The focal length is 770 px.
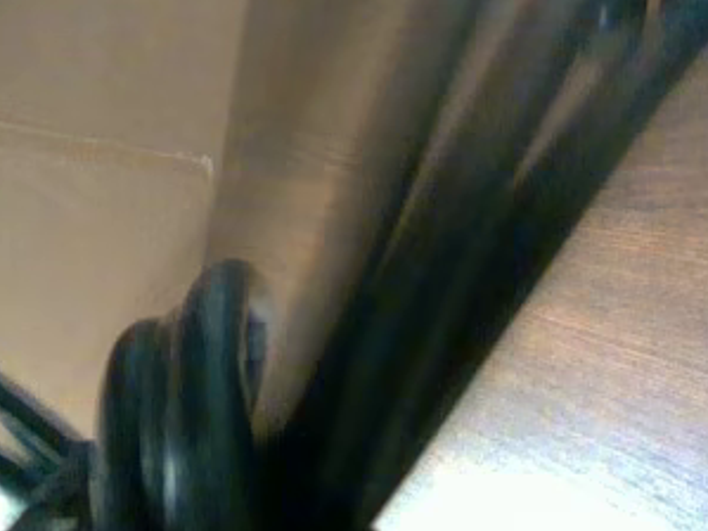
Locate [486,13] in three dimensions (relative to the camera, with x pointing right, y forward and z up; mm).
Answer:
(82, 505, 161)

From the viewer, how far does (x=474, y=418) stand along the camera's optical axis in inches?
18.42

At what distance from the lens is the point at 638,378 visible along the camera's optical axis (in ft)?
1.228

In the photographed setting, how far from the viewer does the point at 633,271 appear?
15.09 inches

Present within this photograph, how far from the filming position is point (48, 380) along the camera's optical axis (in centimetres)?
90.7

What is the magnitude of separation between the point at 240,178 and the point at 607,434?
0.590 m

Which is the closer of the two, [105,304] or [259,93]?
[259,93]

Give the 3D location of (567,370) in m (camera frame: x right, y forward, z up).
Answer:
(0.102, 0.411, -0.051)

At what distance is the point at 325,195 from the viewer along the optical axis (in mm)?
682

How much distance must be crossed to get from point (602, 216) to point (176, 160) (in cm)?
65.0

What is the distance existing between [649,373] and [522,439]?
3.46 inches

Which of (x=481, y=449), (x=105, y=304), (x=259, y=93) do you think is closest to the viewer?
(x=481, y=449)

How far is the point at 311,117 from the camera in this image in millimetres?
731

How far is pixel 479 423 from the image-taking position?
0.463 meters

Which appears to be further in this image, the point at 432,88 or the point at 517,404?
the point at 432,88

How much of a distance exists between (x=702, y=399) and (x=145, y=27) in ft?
2.516

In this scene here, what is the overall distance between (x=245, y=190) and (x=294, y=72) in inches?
6.13

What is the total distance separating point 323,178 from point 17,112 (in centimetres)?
41.3

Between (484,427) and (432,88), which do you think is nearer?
(484,427)

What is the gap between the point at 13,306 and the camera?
2.875ft

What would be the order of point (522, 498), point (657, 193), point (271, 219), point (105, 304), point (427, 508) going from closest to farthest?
1. point (657, 193)
2. point (522, 498)
3. point (427, 508)
4. point (271, 219)
5. point (105, 304)

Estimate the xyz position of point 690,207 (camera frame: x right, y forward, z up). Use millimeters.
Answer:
(141, 361, 26)

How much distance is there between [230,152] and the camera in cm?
93.3
